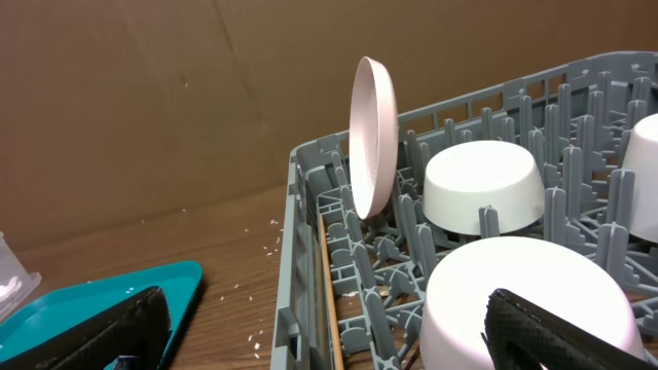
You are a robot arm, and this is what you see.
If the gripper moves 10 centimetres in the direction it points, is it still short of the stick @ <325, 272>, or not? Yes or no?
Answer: yes
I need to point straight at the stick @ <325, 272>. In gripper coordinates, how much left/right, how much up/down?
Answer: 0.2 centimetres left, then 15.8 centimetres down
